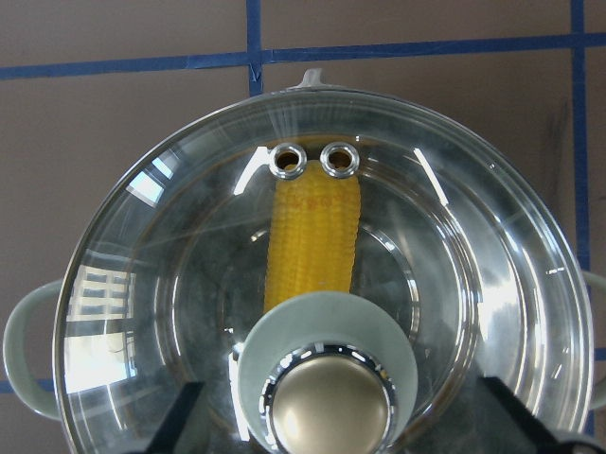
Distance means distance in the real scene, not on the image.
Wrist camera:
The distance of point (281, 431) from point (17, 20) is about 0.353 m.
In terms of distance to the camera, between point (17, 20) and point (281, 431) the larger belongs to point (17, 20).
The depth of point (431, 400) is 0.260 m.
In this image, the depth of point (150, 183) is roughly 0.206 m.
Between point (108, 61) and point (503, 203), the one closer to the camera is point (503, 203).
